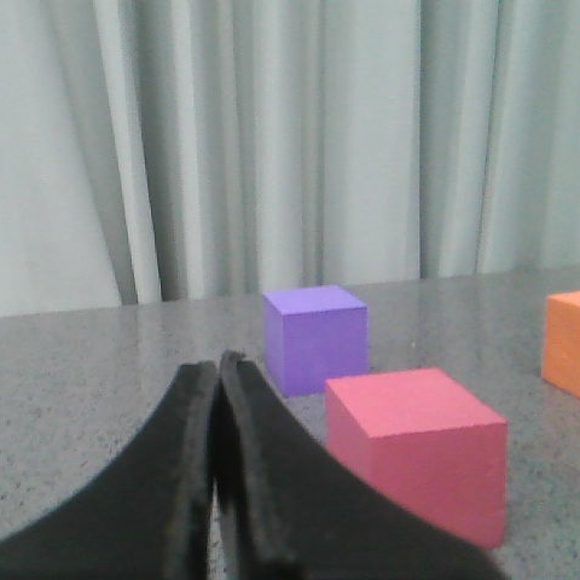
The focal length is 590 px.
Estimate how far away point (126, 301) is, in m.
0.69
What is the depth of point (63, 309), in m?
0.66
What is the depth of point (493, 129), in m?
0.68
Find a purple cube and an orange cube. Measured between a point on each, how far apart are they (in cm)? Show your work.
Purple cube: pixel (314, 325), depth ~ 40.6 cm
Orange cube: pixel (572, 325), depth ~ 38.5 cm
Offset in the image plane ~ 16.2 cm
Depth offset = 40.6 - 38.5 = 2.1 cm
Total distance = sqrt(offset in the image plane**2 + depth offset**2) = sqrt(16.2**2 + 2.1**2) = 16.3 cm
